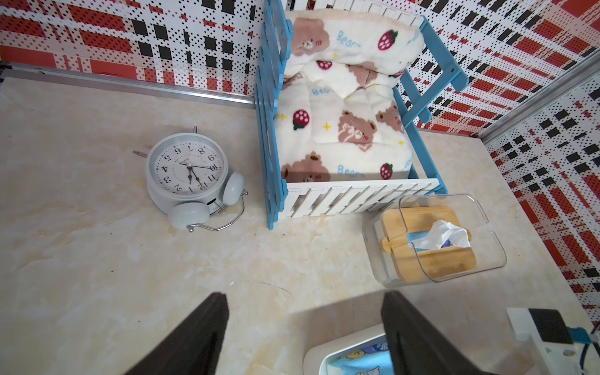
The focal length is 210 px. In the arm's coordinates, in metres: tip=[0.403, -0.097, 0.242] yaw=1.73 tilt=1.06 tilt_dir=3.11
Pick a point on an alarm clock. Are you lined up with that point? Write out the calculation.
Alarm clock: pixel (192, 184)
Going straight down, the gripper lands at: (249, 319)
Offset right in the picture ≈ -0.102 m
Offset up in the picture ≈ 0.148 m
Picture right, in the arm's axes = (cos(yaw), sin(yaw)) = (cos(1.73), sin(1.73)) = (-0.159, 0.987)
Picture up, in the arm's axes = (-sin(yaw), cos(yaw)) = (-0.987, -0.159)
Move = offset right × picture right + offset up × picture up = -0.102 × (-0.159, 0.987) + 0.148 × (-0.987, -0.159) = (-0.130, -0.124) m
New position = tip + move = (0.403, -0.097) + (-0.130, -0.124) = (0.273, -0.221) m
Distance to move = √((-0.130)² + (-0.124)²) = 0.180 m
Lined up (within 0.02 m)? 0.180 ≥ 0.02, so no
